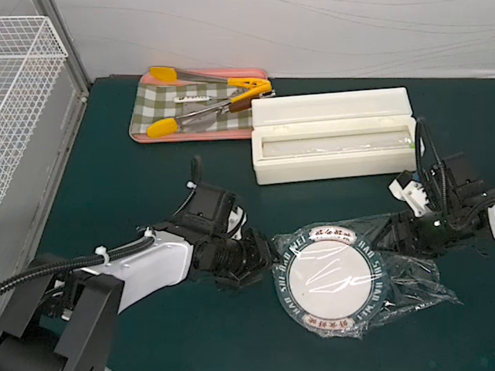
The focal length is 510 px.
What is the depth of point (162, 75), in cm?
122.5
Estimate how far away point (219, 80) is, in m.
1.21
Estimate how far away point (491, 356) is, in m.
0.83
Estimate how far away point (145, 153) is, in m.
1.09
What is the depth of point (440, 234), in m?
0.80
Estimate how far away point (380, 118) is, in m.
1.06
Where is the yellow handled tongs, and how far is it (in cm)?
(241, 93), 116.4 cm
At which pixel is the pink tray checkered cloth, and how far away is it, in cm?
(195, 107), 116.3 cm
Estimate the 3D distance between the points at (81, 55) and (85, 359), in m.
0.90
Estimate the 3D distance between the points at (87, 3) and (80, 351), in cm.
82.5
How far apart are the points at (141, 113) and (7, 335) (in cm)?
73.2
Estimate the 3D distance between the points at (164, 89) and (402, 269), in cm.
67.3
